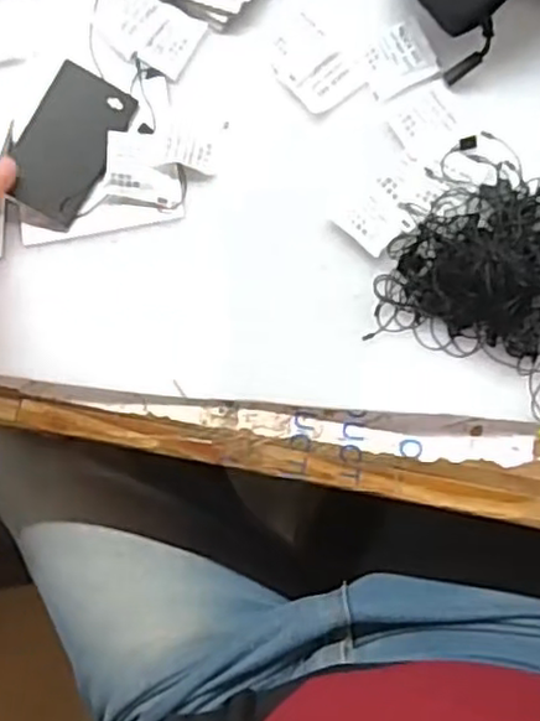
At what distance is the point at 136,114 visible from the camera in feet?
1.624

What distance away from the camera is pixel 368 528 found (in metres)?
1.145

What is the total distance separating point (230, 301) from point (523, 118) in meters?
0.202

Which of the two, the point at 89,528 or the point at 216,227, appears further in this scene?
the point at 89,528

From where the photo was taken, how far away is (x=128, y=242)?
1.593ft

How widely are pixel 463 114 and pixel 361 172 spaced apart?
6.9 cm

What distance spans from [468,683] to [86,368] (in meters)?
0.275

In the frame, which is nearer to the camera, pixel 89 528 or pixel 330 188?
pixel 330 188

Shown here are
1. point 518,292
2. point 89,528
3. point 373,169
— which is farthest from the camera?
point 89,528

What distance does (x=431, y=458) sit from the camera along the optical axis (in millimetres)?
435

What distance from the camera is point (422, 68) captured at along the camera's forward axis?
1.563 feet

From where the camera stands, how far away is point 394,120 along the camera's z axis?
47.1 centimetres

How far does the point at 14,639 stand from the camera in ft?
2.267

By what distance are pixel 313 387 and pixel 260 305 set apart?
0.058m

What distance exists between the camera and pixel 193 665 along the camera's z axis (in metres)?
0.464

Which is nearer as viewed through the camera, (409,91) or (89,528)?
(409,91)

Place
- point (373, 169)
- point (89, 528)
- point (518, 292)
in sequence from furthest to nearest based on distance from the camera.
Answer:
1. point (89, 528)
2. point (373, 169)
3. point (518, 292)

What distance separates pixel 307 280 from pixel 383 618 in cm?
20.3

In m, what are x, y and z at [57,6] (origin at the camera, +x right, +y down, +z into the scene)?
(-0.134, -0.224, 0.526)

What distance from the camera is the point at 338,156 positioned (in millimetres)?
472

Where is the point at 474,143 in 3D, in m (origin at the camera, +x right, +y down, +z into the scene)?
(0.120, -0.126, 0.463)

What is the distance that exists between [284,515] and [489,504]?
762mm

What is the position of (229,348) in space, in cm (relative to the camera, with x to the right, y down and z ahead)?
(-2.2, -0.6, 46.3)
